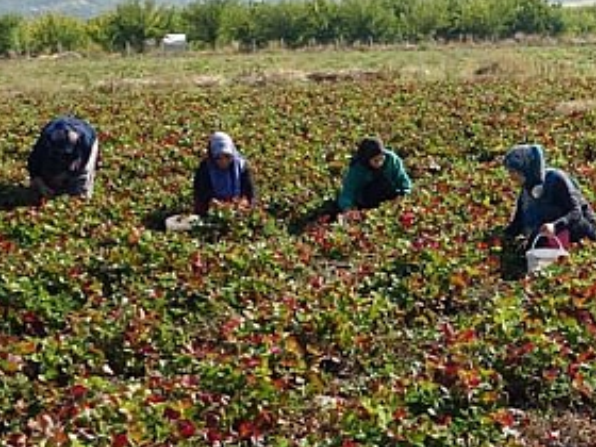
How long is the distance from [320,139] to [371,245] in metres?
7.59

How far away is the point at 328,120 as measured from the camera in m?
19.4

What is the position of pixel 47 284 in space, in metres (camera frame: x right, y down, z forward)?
(-1.94, 0.47, 8.87)

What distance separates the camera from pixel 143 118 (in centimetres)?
2117

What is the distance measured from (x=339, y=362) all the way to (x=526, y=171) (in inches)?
125

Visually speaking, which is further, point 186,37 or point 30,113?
point 186,37

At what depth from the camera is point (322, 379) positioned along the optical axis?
6557mm

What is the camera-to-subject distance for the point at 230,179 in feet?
39.2

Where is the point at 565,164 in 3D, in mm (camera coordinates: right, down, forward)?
(3476, -758, 13950)

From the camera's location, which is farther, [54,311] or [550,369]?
[54,311]

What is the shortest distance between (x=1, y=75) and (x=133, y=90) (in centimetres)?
1619

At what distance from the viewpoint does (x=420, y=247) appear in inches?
348

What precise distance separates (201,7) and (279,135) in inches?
2304

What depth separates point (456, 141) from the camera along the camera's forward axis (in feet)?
56.7

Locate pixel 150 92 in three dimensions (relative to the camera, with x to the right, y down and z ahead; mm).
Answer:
(-3873, -3470, 29305)

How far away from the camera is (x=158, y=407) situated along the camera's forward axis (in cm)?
576

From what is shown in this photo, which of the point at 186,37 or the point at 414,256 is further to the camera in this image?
the point at 186,37

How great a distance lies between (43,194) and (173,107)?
9.94 meters

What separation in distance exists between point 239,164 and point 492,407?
6526 mm

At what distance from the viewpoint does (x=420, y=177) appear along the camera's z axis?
587 inches

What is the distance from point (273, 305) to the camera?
7.67m

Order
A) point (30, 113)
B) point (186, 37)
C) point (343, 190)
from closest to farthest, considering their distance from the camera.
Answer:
point (343, 190) → point (30, 113) → point (186, 37)

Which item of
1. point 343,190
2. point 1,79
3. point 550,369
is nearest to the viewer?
point 550,369
